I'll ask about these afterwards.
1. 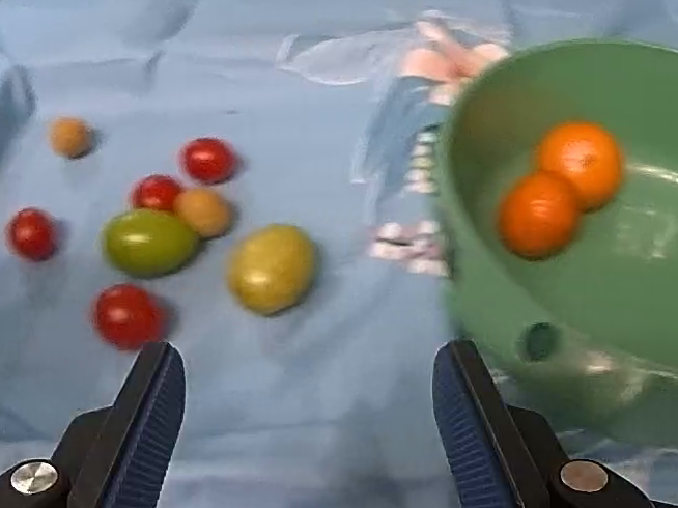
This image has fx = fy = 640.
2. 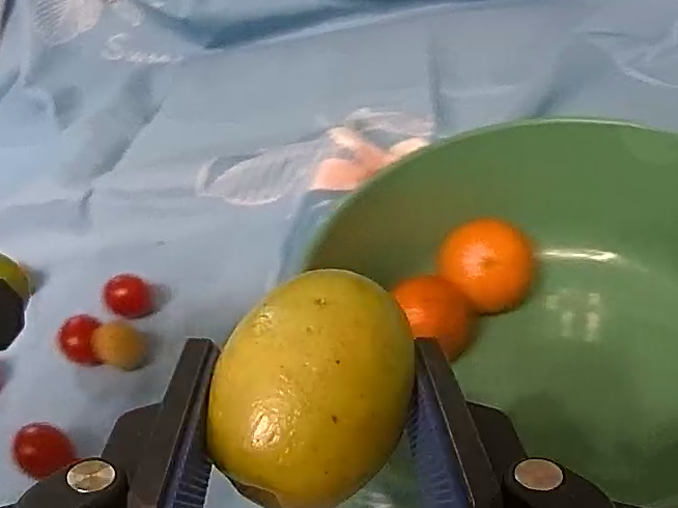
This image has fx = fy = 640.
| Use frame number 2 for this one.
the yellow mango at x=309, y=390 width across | 1.3 inches |
